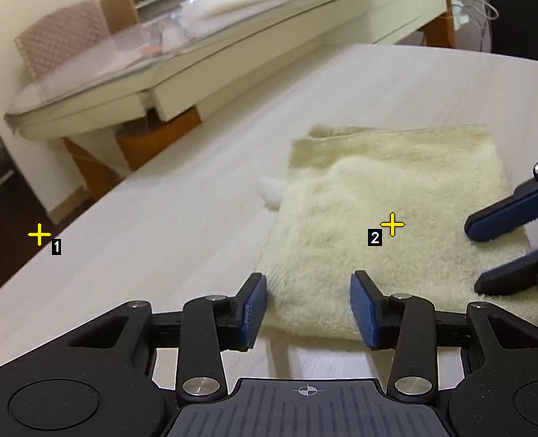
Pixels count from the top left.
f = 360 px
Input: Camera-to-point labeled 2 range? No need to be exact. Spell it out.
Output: Eighteen centimetres.
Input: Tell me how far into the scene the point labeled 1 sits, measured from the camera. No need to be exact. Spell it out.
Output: One hundred sixty-three centimetres.
